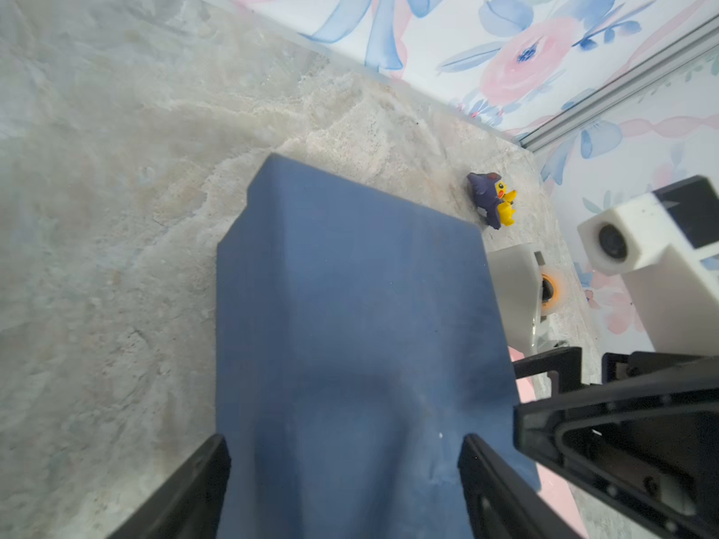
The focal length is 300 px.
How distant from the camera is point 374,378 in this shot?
0.329ft

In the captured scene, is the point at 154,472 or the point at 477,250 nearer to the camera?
the point at 154,472

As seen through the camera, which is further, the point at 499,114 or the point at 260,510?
the point at 499,114

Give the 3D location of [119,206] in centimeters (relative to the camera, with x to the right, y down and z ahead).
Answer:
(-10.8, -2.6, 13.2)

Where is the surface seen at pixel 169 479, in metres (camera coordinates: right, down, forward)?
(-0.046, 0.048, 0.070)

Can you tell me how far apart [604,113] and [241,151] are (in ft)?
2.252

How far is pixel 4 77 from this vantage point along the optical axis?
118 mm

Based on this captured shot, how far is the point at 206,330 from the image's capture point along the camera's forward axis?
14.0cm

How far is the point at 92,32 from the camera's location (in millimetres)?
146

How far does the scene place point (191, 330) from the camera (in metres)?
0.136

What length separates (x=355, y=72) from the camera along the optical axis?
0.947 feet

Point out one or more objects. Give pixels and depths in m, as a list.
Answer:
- pale tape dispenser (521, 294): 0.308 m
- box (352, 327): 0.100 m

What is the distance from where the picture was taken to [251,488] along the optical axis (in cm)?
9.3

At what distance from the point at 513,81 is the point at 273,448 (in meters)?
0.548

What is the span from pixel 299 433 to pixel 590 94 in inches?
28.94

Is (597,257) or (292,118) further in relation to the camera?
(292,118)

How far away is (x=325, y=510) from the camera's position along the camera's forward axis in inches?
3.03

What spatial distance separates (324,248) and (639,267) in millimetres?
157
